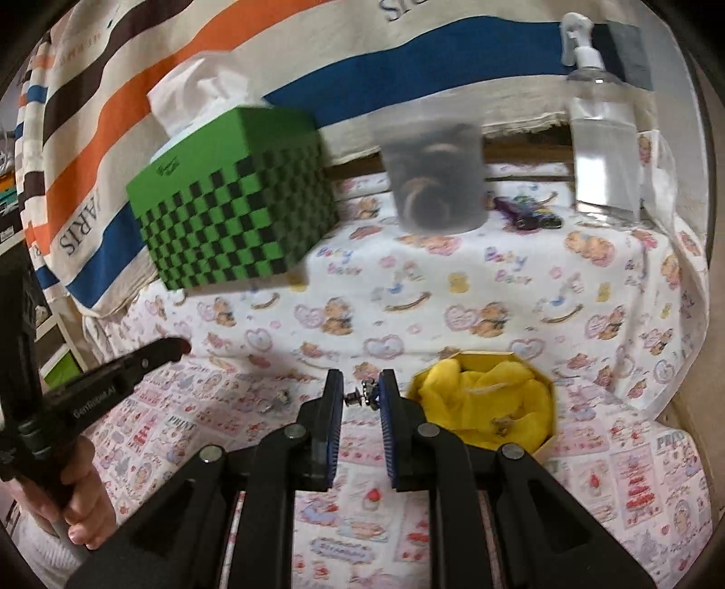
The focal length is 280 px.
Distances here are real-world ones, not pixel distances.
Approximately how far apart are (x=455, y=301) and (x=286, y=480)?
184 mm

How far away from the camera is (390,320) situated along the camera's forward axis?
0.233 m

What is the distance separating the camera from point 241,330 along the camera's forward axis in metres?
0.281

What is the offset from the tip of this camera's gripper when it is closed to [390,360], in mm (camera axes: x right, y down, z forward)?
(27, 15, 126)

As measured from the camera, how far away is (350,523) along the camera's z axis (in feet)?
0.493

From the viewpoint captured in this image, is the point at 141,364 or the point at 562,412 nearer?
the point at 141,364

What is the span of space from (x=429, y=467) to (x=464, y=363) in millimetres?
184

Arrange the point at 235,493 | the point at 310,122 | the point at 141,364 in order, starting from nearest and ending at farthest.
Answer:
the point at 235,493 < the point at 141,364 < the point at 310,122

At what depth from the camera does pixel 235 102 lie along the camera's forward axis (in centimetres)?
16.9

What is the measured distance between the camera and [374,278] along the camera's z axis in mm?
216

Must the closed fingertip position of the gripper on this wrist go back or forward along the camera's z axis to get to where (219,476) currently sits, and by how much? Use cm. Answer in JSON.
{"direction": "back", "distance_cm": 7.1}

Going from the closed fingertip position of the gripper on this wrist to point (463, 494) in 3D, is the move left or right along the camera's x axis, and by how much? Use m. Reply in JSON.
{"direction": "right", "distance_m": 0.023}

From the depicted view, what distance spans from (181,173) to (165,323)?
24.1cm

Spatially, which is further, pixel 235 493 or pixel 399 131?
pixel 399 131

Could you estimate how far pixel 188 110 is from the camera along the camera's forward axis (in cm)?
20.4

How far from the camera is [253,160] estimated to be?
160mm

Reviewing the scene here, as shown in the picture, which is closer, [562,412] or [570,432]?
[570,432]

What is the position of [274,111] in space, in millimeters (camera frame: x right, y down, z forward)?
(-70, -159, 179)

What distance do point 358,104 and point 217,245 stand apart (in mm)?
192

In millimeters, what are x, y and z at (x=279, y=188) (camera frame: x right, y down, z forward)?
(-61, -89, 191)

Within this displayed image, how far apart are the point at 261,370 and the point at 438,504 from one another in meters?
0.303

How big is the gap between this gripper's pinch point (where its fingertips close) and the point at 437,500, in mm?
80

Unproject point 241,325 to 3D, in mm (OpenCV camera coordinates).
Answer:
(-127, 22, 278)

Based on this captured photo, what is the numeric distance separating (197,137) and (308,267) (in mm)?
142

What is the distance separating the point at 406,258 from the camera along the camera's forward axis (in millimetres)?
201

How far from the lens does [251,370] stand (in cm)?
32.1

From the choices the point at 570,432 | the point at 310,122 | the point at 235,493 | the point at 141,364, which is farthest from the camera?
the point at 310,122
